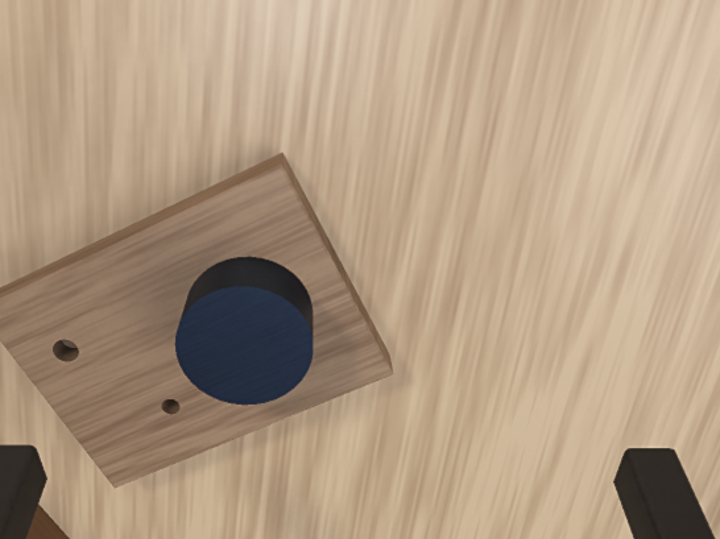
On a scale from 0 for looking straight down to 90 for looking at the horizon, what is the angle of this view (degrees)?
26
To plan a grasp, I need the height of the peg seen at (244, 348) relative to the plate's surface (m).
0.015
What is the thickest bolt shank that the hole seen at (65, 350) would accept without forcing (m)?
0.006
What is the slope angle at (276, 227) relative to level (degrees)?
0
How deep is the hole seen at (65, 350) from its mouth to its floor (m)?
0.006
